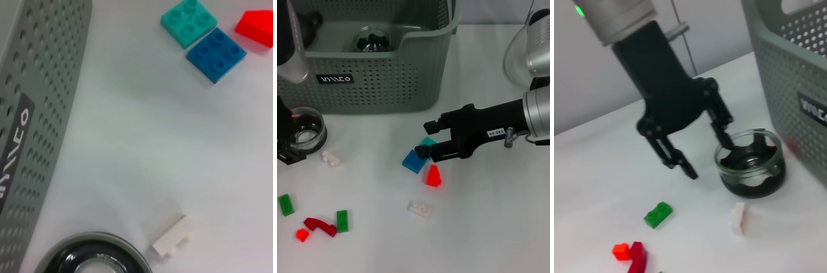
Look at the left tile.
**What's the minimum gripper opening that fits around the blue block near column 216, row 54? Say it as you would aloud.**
Three centimetres.

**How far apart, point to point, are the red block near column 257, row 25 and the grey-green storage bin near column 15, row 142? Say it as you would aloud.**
Twenty-one centimetres.

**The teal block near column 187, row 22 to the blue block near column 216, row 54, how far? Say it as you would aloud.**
Four centimetres.

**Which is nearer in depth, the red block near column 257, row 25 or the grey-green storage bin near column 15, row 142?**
The grey-green storage bin.

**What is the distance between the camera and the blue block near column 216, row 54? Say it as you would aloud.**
Twenty-seven centimetres.

